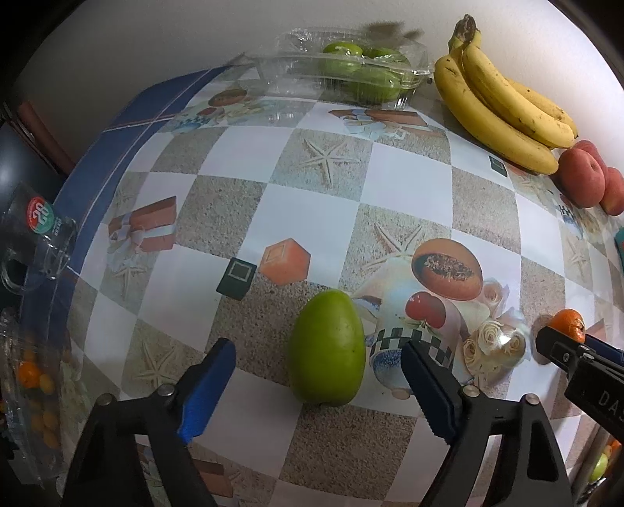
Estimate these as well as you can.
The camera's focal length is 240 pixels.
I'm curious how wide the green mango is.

0.036 m

